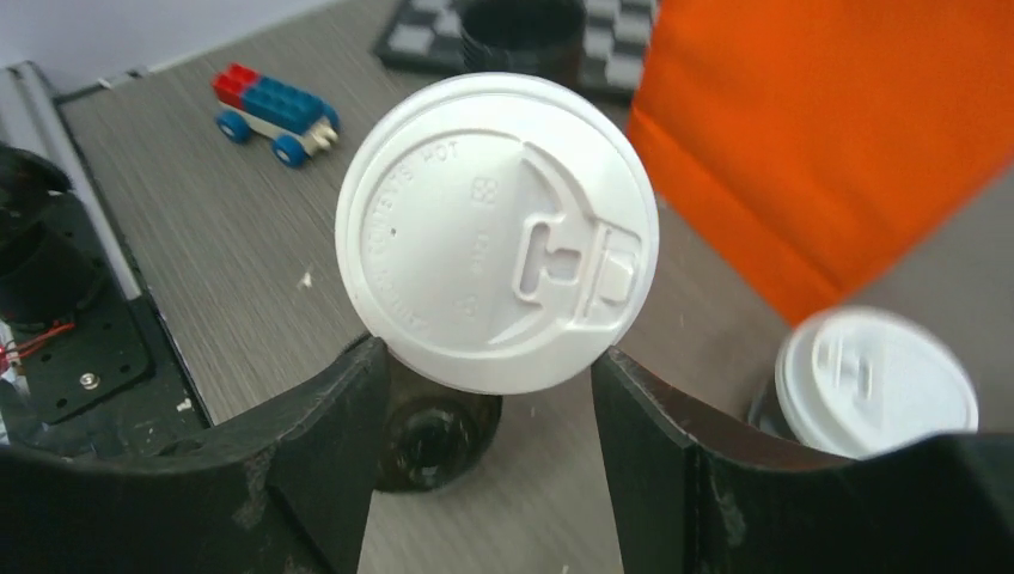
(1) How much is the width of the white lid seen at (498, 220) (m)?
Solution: approx. 0.079m
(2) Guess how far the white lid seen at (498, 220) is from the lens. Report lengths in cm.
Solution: approx. 12.5cm
